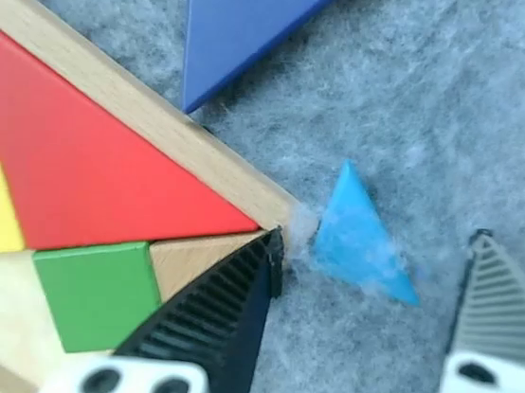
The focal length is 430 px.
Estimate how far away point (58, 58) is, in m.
0.109
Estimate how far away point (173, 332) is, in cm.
8.7
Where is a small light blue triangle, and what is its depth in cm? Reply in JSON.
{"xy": [357, 230], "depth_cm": 11.8}
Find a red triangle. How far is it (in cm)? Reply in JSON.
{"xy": [104, 164], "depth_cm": 11.6}
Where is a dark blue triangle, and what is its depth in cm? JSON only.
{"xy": [265, 4], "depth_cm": 10.2}
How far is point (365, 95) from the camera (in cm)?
11.6
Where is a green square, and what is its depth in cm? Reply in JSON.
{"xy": [94, 293], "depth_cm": 12.7}
